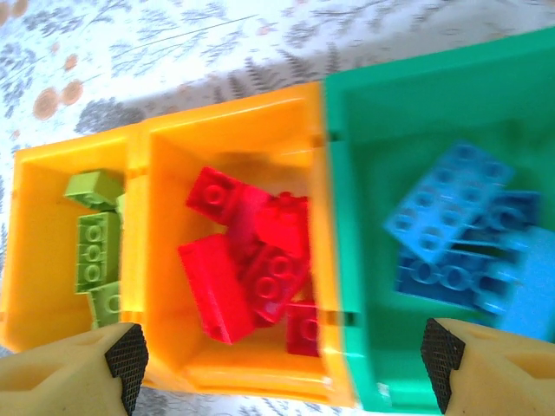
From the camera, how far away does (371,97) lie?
182 millimetres

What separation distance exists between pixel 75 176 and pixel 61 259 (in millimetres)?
69

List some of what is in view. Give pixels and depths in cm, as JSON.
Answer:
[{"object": "green bin", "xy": [373, 173], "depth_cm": 23.7}]

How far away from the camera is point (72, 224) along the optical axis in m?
0.287

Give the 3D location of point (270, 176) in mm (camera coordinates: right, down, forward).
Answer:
(-7, -25, 265)

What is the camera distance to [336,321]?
15.8 centimetres

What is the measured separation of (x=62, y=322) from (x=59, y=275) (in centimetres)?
3.8

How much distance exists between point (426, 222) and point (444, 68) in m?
0.076

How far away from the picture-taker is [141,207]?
208 millimetres

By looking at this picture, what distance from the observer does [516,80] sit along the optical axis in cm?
16.7

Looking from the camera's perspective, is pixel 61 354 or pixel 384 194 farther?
pixel 384 194

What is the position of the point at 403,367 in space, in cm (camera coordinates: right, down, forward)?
(6.7, 8.7, 18.3)

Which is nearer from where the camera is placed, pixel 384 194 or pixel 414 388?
pixel 414 388

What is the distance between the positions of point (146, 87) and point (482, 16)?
0.290 m

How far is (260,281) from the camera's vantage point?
219 millimetres

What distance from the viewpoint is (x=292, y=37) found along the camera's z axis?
282mm

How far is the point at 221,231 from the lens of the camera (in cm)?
26.6

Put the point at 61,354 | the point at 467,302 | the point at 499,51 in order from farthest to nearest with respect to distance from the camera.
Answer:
the point at 467,302 > the point at 499,51 > the point at 61,354
